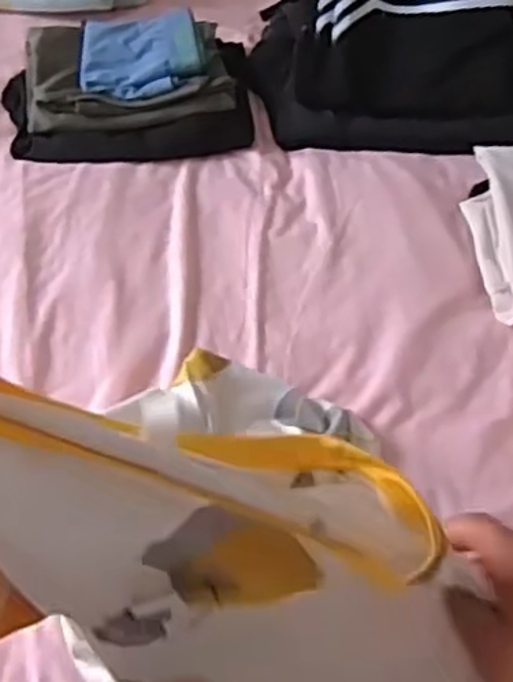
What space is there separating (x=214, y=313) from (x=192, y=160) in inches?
8.77

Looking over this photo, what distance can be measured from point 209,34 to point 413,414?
1.741 ft

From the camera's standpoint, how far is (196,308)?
810 millimetres

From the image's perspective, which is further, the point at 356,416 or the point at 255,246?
the point at 255,246

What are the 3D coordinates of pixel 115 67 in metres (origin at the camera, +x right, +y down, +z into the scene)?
(-0.161, -0.316, 0.940)

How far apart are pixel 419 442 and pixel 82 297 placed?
0.32 meters

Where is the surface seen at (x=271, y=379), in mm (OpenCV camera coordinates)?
(10, 28, 738)

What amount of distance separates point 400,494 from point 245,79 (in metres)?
0.74

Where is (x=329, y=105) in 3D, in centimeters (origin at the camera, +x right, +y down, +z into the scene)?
(8.2, -26.8, 96.2)

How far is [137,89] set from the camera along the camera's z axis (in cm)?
93.3

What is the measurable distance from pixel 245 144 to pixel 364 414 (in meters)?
0.36

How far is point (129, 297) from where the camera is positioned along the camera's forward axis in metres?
0.80

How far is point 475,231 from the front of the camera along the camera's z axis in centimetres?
88.3

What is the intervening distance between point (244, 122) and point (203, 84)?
0.07 metres

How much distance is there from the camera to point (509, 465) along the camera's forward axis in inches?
29.53

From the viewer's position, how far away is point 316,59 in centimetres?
96.4

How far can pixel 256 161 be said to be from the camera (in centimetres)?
94.9

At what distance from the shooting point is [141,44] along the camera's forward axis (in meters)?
0.95

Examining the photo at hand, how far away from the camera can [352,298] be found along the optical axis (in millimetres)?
846
